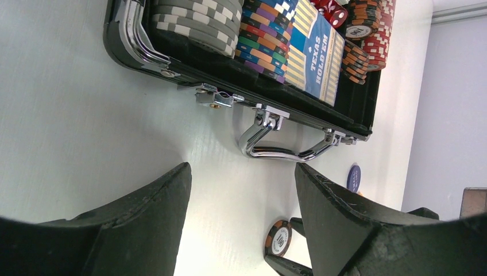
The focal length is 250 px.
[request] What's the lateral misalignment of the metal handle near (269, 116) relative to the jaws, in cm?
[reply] 2 centimetres right
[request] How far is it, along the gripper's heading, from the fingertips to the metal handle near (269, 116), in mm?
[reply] 31 millimetres
